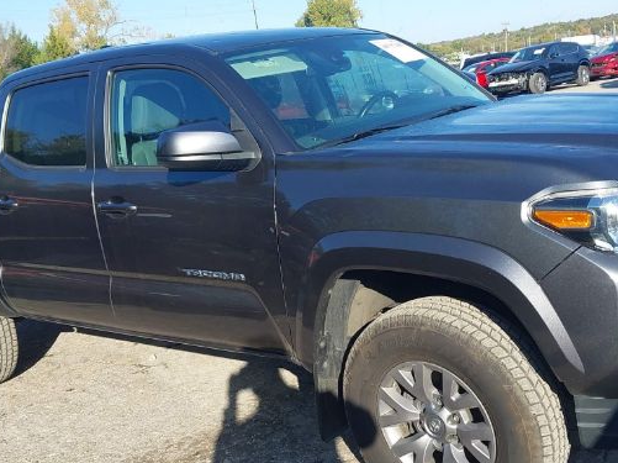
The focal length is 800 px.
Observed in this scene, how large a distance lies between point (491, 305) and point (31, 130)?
283 centimetres

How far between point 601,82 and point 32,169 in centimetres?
2325

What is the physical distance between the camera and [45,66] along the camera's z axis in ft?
14.7

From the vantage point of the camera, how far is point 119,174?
12.6 feet

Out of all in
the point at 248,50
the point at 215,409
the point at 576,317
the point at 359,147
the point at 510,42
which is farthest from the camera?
the point at 510,42

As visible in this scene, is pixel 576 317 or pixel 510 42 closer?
pixel 576 317

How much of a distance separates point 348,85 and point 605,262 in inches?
69.5

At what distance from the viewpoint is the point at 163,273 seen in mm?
3724

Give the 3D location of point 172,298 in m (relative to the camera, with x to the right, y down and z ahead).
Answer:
(-0.64, 0.31, 3.74)

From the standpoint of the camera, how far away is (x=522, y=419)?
267 cm

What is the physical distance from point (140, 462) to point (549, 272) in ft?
7.85

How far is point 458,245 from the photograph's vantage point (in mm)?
2662

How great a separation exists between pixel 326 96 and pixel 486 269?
54.9 inches

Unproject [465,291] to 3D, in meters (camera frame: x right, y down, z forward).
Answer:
(0.57, 0.22, 2.90)

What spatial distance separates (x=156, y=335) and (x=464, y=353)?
1.83 meters

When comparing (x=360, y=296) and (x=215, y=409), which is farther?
(x=215, y=409)

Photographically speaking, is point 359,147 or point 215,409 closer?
point 359,147

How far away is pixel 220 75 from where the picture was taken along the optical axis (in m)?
3.55

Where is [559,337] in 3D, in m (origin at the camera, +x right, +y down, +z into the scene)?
(0.80, 0.34, 2.53)

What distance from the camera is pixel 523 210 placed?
255 cm

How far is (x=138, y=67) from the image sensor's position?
389 cm

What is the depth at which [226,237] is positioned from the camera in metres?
3.39

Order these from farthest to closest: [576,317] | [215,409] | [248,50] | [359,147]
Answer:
[215,409] → [248,50] → [359,147] → [576,317]
